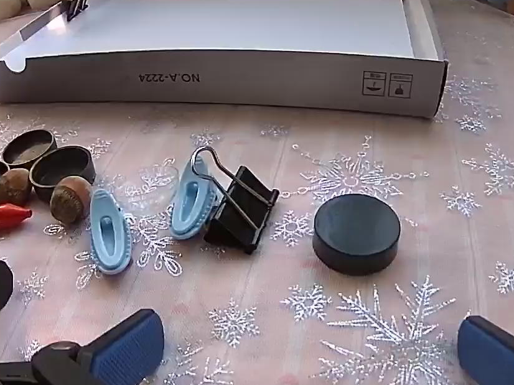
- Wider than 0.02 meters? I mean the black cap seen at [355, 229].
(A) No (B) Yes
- B
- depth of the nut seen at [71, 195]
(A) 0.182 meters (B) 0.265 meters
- A
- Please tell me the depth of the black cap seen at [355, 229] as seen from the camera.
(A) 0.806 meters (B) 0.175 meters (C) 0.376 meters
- B
